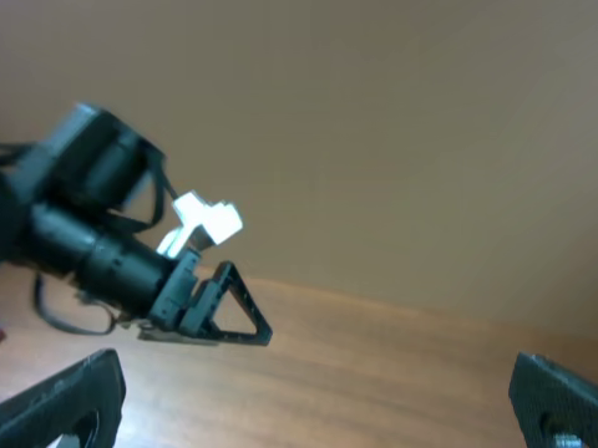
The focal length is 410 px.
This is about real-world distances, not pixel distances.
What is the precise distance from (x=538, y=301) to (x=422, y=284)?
0.667 ft

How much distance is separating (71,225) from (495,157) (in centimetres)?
54.6

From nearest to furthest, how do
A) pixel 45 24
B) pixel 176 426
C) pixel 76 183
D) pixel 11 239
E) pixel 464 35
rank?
pixel 11 239 → pixel 76 183 → pixel 464 35 → pixel 176 426 → pixel 45 24

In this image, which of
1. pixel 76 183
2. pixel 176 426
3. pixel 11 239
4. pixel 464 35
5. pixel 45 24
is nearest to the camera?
pixel 11 239

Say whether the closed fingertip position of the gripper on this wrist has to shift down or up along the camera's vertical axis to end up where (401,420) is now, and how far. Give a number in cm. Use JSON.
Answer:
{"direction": "down", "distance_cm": 25.0}

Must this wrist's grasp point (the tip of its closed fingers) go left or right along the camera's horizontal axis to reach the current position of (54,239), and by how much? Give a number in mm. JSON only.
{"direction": "left", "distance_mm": 174}

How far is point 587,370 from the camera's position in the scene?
63.5cm

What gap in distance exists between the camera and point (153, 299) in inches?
12.33

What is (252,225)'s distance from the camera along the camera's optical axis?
806 mm

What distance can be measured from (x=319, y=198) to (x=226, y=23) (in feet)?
1.036

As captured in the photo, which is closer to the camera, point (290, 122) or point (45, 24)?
point (290, 122)

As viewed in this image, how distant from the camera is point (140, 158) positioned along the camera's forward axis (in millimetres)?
313

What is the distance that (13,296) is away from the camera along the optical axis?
84.0cm

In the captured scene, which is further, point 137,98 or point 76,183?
point 137,98

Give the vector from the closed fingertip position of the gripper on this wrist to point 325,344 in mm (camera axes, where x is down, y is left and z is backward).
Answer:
(175, -42, -610)

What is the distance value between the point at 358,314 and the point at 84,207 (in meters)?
0.566

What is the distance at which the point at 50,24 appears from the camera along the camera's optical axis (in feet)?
2.353

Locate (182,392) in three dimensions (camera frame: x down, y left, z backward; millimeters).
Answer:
(259, 177, -631)

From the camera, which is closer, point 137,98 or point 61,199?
point 61,199

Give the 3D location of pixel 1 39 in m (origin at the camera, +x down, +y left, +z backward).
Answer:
(-0.337, 0.540, -0.767)

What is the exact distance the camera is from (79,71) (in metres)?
0.749

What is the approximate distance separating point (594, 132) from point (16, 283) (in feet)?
3.543

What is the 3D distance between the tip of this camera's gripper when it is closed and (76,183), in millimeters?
264

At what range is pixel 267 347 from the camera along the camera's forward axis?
703mm

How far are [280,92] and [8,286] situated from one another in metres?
0.700

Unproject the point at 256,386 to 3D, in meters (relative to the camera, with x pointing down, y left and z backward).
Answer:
(0.254, 0.066, -0.637)

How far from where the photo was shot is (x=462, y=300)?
2.421 ft
